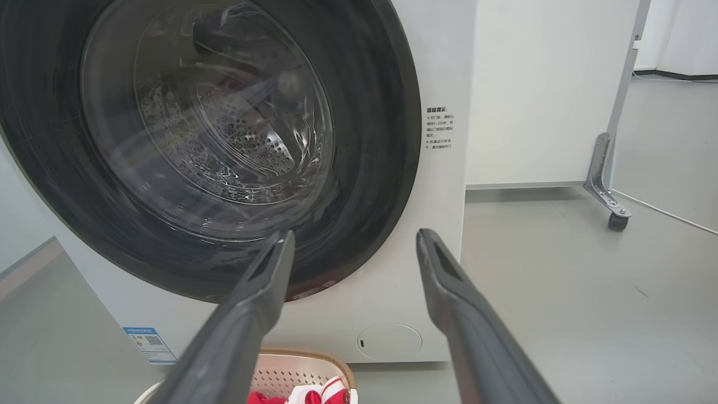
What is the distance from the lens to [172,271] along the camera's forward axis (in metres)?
0.43

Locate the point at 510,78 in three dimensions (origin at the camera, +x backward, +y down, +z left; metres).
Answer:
(-0.892, -0.349, -0.427)

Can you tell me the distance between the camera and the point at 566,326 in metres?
0.61

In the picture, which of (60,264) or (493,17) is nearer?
(493,17)

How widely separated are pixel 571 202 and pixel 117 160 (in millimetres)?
1256

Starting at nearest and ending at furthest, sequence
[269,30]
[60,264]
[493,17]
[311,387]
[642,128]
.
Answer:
[269,30], [311,387], [493,17], [60,264], [642,128]

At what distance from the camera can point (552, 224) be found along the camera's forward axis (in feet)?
3.14

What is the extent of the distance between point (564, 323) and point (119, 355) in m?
1.02

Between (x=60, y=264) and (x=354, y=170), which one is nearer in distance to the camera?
(x=354, y=170)

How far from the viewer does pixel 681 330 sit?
564mm

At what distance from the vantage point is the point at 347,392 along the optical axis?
1.335 ft

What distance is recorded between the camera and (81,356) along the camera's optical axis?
70.9 centimetres

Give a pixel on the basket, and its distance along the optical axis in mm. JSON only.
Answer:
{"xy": [304, 370], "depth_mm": 457}

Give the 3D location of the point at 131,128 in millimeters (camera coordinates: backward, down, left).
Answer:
(-411, -96, 296)

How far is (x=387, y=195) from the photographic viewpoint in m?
0.38

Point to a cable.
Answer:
[690,223]

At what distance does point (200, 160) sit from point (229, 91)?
10.4 centimetres

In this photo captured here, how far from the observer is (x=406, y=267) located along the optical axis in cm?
44.4

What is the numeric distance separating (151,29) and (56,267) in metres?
1.23
